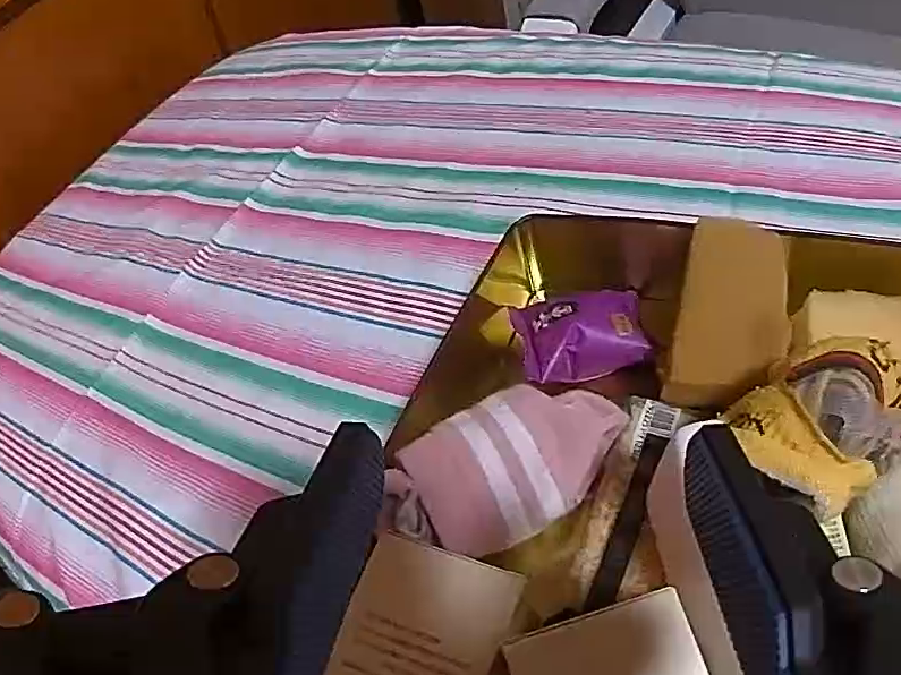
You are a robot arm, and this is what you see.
The actual length of the pink striped sock is close to 8.2 cm.
The distance from the camera to the pink striped sock comes out to 24.2 cm.
The pink striped sock near (507, 463) and the purple packet near (581, 332) sit about 7.5 cm from each other.
